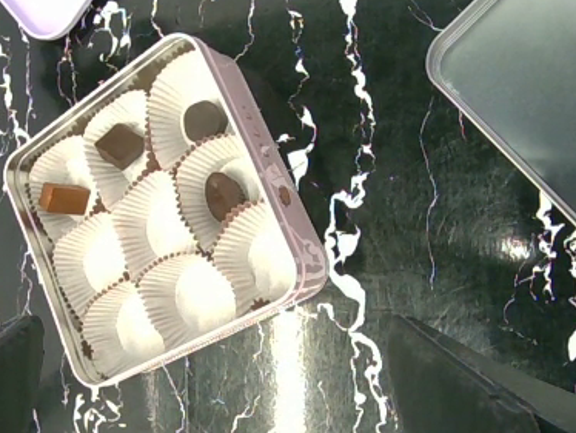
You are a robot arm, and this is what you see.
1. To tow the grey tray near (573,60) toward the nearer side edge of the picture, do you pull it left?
no
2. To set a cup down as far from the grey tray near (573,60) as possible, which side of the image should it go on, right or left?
left
